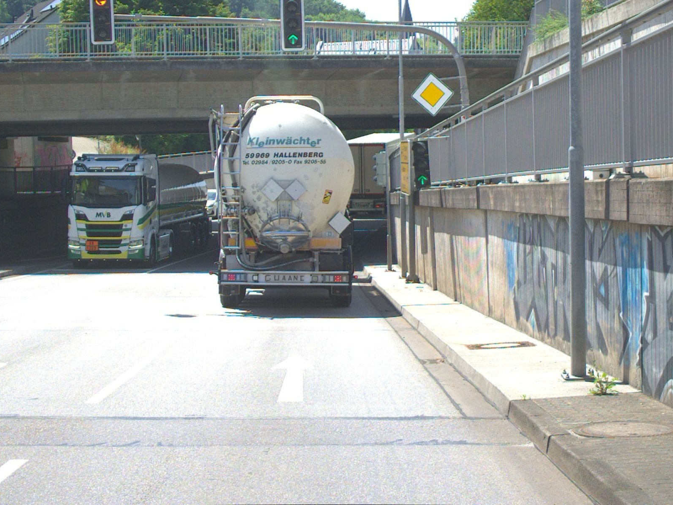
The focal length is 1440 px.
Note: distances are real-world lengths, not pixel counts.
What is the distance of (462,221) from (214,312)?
195 inches

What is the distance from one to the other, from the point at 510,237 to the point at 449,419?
345 inches

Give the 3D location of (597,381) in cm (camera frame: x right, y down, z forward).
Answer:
(221, 109, 1228)

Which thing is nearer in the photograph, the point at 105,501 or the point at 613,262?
the point at 105,501

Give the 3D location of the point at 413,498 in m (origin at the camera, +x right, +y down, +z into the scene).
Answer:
(0.44, 1.41, 8.31)

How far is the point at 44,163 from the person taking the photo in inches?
2767

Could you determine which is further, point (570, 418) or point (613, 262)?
point (613, 262)

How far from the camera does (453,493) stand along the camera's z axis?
8.45m

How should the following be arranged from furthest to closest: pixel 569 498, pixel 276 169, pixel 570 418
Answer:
pixel 276 169 → pixel 570 418 → pixel 569 498

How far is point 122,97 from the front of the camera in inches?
1874

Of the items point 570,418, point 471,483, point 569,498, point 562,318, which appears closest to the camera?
point 569,498

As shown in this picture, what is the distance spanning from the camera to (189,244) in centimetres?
5016

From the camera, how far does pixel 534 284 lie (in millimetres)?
17943

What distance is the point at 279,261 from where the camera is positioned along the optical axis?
25025mm

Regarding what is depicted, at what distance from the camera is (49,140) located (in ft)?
231

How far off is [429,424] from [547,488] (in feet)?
10.0

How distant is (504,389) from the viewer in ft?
41.9

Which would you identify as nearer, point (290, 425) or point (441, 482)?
point (441, 482)

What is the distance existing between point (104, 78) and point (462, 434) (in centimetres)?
3741

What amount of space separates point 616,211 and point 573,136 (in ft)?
10.3

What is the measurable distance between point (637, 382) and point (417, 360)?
470 cm

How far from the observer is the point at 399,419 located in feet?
38.3

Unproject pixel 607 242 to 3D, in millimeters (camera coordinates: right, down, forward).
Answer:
(2499, -91, 13310)
